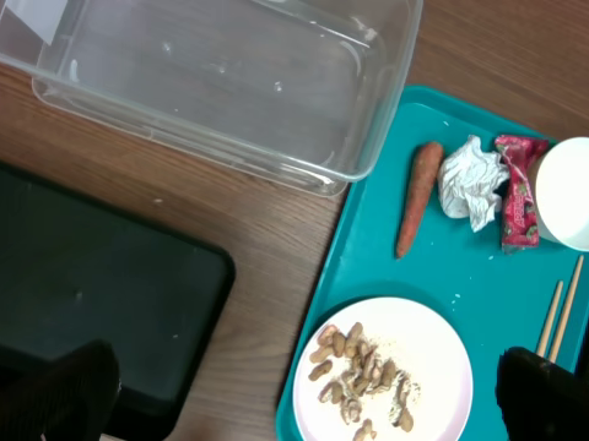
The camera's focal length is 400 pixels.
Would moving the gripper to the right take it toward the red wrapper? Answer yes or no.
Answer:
yes
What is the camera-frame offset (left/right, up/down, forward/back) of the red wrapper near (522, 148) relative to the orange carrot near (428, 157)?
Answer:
10.6 centimetres to the right, 1.2 centimetres up, 1.7 centimetres forward
